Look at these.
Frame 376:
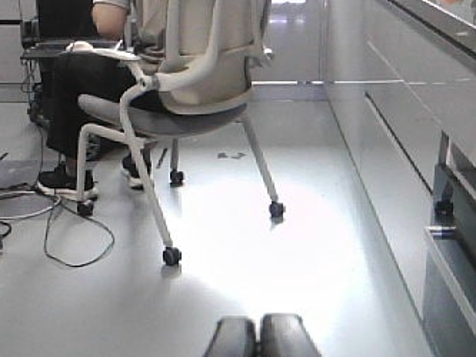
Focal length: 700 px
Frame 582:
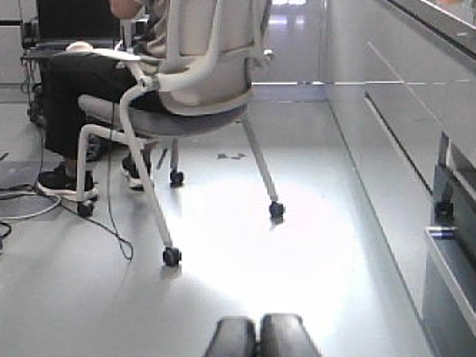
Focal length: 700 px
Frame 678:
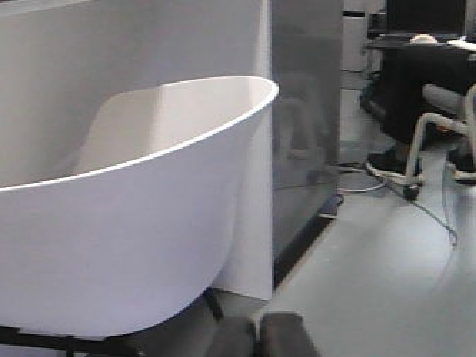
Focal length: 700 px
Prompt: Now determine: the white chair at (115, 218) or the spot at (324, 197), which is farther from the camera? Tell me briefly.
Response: It's the spot at (324, 197).

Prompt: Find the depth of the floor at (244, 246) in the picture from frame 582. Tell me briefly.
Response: Approximately 2.29m.

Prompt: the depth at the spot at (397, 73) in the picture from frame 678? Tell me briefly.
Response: Looks like 2.60m.

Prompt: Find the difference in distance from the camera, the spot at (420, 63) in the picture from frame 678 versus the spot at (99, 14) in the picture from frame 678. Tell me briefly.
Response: The gap is 0.95m.

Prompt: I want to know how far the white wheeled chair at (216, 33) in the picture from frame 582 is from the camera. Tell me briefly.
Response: 2.00m from the camera.

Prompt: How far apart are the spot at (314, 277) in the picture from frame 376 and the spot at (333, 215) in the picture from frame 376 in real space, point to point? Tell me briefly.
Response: The distance is about 0.46m.

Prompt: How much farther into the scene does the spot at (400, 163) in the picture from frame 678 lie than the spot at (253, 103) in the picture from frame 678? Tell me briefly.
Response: 1.68m behind.

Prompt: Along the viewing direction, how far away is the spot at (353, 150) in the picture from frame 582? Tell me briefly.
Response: 2.90m or so.

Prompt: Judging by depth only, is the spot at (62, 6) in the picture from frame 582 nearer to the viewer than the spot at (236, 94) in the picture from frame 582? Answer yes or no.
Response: no

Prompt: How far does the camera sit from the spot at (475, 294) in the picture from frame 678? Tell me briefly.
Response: Estimated at 1.99m.

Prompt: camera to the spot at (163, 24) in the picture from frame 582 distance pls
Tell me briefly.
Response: Depth: 2.03m.

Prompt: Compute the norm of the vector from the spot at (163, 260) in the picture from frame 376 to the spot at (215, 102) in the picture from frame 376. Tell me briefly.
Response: approx 0.52m

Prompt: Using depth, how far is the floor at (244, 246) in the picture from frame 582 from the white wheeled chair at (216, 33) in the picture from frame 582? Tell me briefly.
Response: Roughly 0.70m in a straight line.

